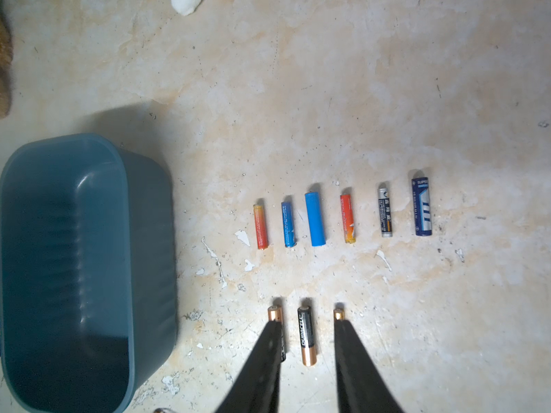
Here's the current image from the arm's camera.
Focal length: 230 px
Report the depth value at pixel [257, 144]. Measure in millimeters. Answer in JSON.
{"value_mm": 250}

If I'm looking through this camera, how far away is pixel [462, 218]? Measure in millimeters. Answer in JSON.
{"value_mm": 189}

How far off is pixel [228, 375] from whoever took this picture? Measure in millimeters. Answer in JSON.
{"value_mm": 259}

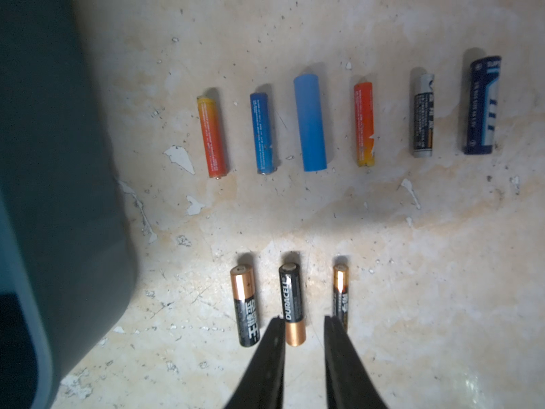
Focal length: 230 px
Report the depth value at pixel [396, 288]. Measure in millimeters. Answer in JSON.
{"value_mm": 147}

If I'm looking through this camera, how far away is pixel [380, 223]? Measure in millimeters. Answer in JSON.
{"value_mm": 140}

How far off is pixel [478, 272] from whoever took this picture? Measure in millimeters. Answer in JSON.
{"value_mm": 139}

